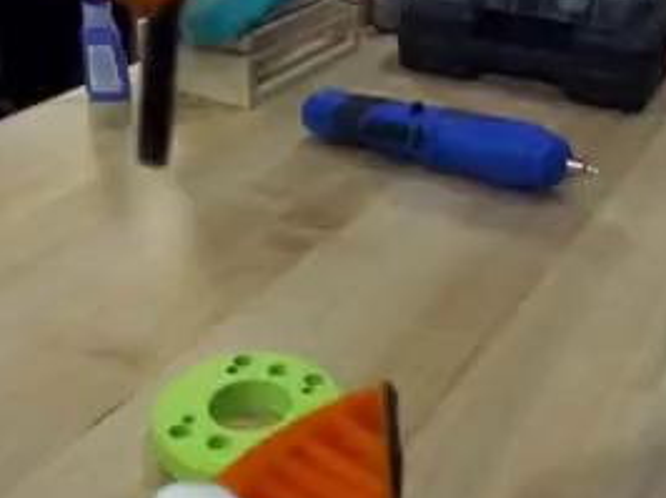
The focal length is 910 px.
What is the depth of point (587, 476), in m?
0.423
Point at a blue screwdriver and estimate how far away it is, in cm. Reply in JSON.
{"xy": [502, 151], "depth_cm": 63.0}
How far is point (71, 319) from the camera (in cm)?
50.5
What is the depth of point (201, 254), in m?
0.569
